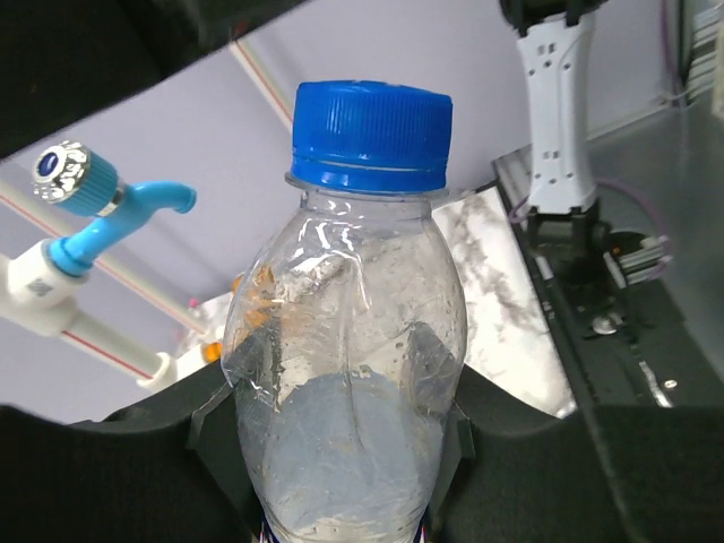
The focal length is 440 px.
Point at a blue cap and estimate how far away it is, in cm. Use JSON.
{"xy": [368, 136], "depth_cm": 7.3}
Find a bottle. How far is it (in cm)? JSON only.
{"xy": [345, 336], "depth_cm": 8.1}
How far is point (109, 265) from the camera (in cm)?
71.1
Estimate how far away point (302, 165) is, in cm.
8.0
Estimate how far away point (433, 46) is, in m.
0.675
